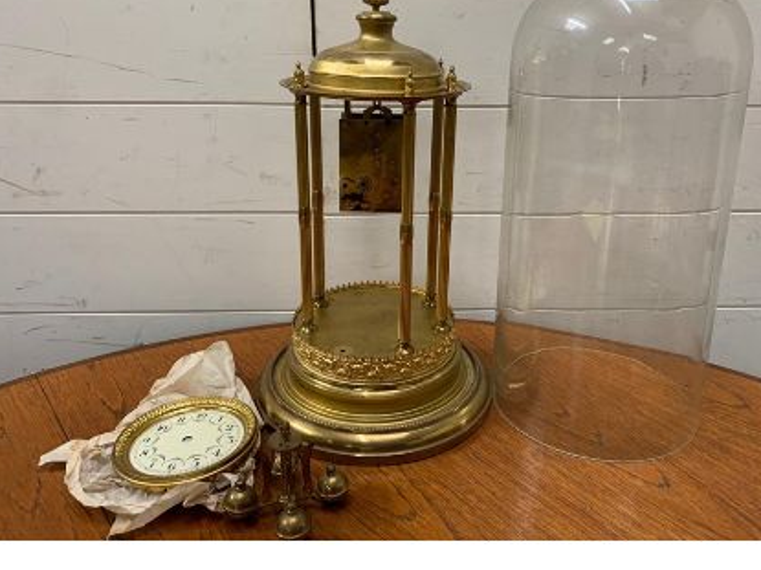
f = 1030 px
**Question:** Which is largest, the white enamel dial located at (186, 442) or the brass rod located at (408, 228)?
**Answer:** That's the brass rod.

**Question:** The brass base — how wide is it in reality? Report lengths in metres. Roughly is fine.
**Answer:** 0.17 m

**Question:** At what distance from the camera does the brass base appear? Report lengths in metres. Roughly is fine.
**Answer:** Close to 0.77 m.

